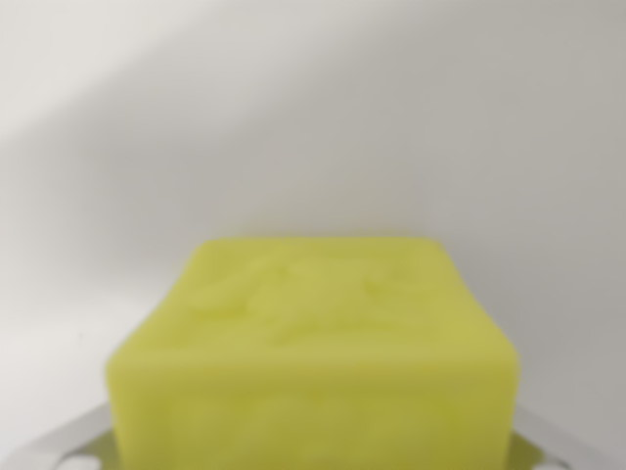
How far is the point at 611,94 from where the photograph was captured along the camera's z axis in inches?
4.15

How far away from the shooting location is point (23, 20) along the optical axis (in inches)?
3.93

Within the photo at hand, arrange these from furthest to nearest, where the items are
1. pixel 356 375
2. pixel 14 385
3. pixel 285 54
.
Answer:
pixel 14 385
pixel 285 54
pixel 356 375

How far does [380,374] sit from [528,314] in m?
0.069

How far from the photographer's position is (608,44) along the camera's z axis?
0.102 metres

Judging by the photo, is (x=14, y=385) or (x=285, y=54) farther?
(x=14, y=385)

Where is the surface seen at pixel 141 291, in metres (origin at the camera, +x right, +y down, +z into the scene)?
(-0.043, 0.013, 0.119)

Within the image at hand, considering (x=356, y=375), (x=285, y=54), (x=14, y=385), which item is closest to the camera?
(x=356, y=375)

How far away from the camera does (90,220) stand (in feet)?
0.371

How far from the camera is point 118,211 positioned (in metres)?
0.112

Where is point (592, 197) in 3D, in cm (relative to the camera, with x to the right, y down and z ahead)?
(6.1, -0.9, 11.2)

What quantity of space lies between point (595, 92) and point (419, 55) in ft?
0.126

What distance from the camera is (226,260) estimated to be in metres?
0.095

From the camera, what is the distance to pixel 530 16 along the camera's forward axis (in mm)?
101

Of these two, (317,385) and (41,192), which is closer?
(317,385)

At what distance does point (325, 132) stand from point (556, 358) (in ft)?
0.265

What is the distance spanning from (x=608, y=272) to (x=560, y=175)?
0.028 metres

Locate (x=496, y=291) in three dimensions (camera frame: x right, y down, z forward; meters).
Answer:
(0.042, 0.013, 0.119)

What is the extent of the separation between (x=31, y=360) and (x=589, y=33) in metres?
0.148

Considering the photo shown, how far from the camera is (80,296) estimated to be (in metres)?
0.119

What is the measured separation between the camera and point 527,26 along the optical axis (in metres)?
0.101

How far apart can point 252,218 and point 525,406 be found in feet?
0.281

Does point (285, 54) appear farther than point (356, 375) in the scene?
Yes
